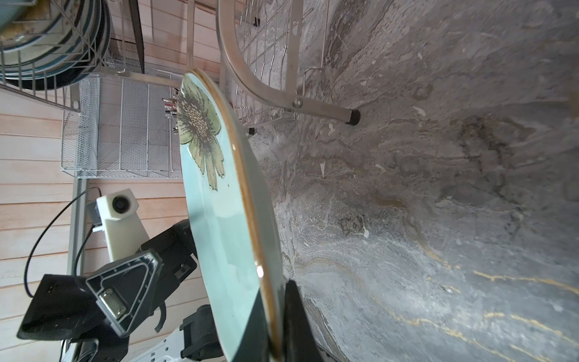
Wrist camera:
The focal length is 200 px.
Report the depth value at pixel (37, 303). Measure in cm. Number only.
22.2
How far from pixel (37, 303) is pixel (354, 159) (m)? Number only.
0.380
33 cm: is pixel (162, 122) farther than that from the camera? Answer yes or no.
Yes.
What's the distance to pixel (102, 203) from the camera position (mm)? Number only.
234
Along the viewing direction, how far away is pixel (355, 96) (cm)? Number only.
22.4
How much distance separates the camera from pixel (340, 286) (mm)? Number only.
245
